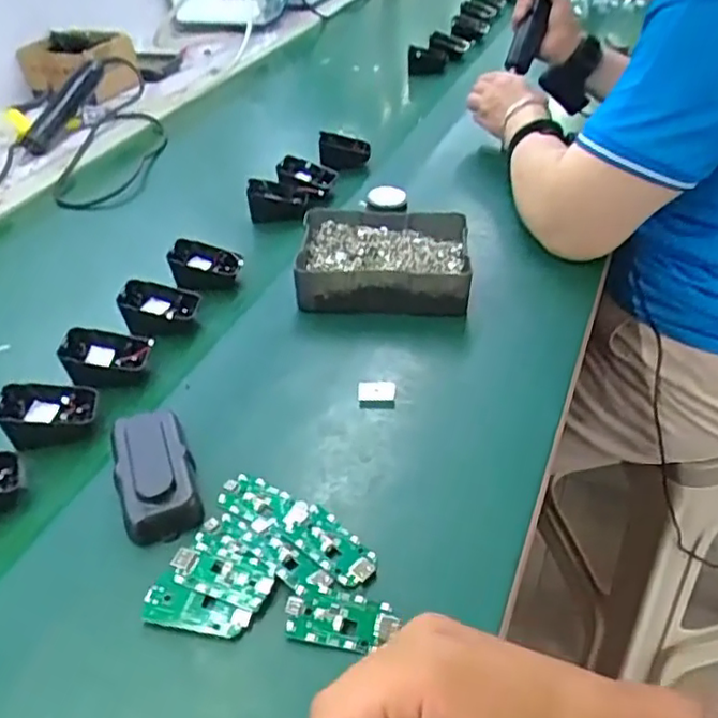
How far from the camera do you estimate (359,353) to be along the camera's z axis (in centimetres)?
60.9

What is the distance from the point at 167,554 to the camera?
443 mm

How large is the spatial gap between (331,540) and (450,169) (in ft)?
2.11

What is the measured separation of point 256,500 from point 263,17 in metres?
1.33

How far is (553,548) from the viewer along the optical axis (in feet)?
3.50

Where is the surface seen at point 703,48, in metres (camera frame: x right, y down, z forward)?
(0.305, -0.275, 0.616)

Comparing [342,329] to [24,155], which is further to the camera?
[24,155]

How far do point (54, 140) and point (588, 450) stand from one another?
2.906ft

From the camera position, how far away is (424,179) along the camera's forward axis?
0.99 metres

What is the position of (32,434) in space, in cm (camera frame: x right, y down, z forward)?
(-24.3, 5.6, 51.9)

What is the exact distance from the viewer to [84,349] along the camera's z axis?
582 millimetres

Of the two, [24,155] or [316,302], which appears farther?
[24,155]

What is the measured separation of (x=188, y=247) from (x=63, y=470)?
0.27 metres

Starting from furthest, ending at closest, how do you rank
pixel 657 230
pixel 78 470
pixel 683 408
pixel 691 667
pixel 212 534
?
pixel 691 667, pixel 683 408, pixel 657 230, pixel 78 470, pixel 212 534

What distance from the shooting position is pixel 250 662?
0.39 metres

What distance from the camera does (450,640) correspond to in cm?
23.0

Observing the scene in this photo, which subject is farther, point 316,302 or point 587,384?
point 587,384

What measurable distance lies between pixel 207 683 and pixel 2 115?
94.9cm

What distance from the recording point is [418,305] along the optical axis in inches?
25.31

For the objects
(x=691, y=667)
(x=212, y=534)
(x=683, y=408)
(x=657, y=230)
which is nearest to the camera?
(x=212, y=534)

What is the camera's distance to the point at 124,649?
15.67 inches

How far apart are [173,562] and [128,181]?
0.65m

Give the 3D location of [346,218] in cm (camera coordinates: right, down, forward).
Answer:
(-1.3, -14.4, 71.3)
